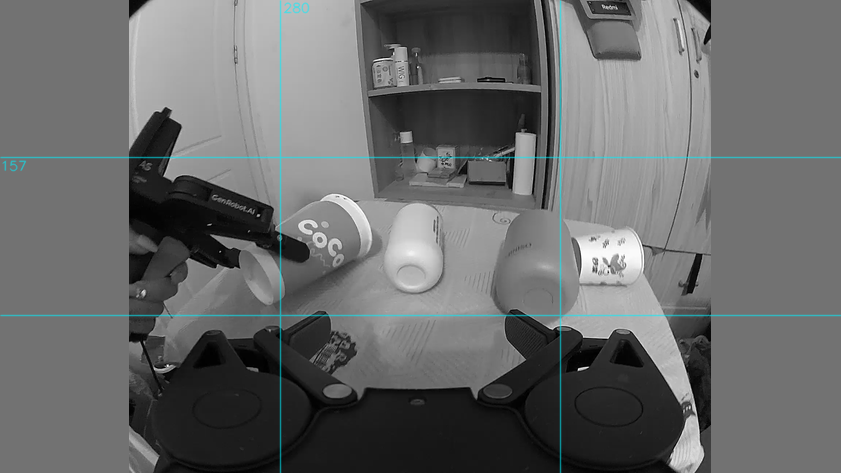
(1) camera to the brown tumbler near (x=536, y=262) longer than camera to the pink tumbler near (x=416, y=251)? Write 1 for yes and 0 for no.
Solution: 0
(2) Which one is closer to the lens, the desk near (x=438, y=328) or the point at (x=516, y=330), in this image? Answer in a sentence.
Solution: From the camera's viewpoint, the closer of the desk near (x=438, y=328) and the point at (x=516, y=330) is the point at (x=516, y=330).
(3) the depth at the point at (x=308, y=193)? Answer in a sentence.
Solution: The point at (x=308, y=193) sits 1298 millimeters from the camera.
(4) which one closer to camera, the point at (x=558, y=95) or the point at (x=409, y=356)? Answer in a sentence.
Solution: In this photo, of the point at (x=558, y=95) and the point at (x=409, y=356), the one closer to the camera is the point at (x=409, y=356).
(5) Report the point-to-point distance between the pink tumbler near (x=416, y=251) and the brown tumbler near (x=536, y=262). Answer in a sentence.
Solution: The straight-line distance between the pink tumbler near (x=416, y=251) and the brown tumbler near (x=536, y=262) is 108 millimeters.
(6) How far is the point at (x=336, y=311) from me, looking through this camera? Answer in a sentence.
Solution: The point at (x=336, y=311) sits 256 millimeters from the camera.
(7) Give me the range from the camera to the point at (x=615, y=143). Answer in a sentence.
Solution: The estimated depth of the point at (x=615, y=143) from the camera is 459 millimeters.
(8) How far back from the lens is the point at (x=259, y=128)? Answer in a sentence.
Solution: The camera is separated from the point at (x=259, y=128) by 1139 millimeters.
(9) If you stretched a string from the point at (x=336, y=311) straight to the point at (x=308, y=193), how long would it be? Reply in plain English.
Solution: Straight-line distance, the point at (x=336, y=311) to the point at (x=308, y=193): 1204 millimeters.
